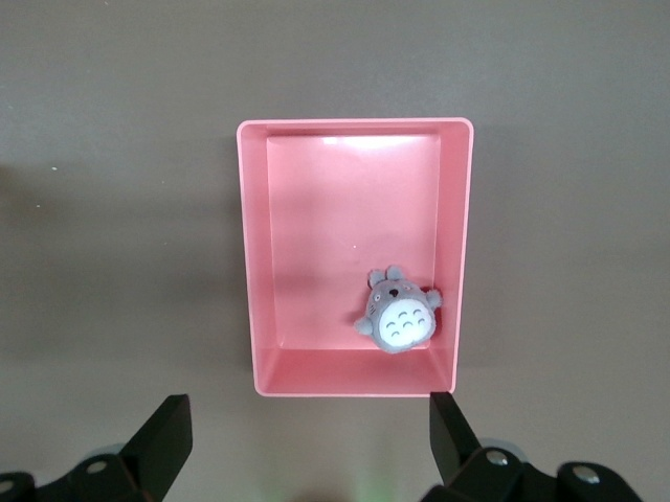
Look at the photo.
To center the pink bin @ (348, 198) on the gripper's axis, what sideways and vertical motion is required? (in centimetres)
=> right by 2.8, then up by 8.8
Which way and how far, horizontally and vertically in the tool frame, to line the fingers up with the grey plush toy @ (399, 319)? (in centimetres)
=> right by 8.9, then down by 5.9
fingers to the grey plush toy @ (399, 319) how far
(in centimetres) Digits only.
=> 34.1
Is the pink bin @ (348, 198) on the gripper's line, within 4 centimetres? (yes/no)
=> No.
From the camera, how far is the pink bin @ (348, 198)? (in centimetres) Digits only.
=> 52.4
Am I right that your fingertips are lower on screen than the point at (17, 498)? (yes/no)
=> No.
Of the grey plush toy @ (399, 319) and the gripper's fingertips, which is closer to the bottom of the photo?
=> The gripper's fingertips.
